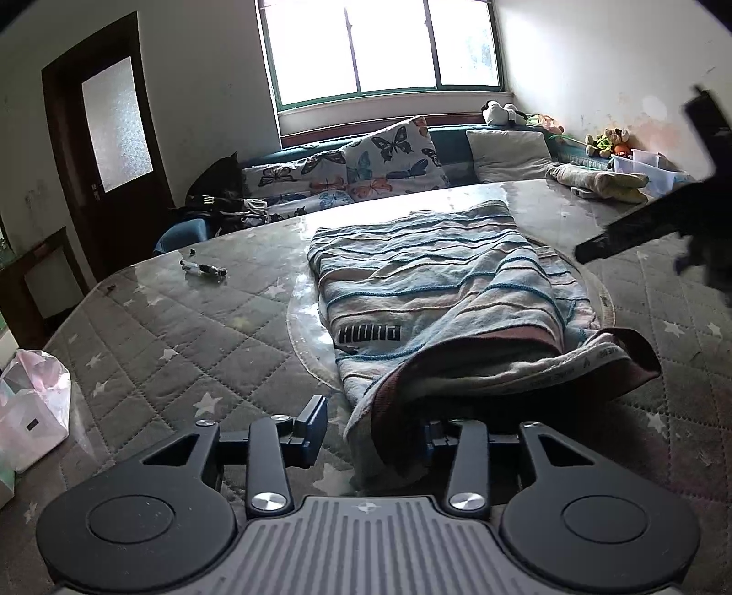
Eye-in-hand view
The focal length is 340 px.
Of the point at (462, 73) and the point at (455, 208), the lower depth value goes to the point at (455, 208).
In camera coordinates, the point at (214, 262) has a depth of 47.3 cm.
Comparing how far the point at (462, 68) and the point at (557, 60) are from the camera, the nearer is the point at (557, 60).
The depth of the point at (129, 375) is 26.6 cm.
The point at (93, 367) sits 28.6 cm from the camera.
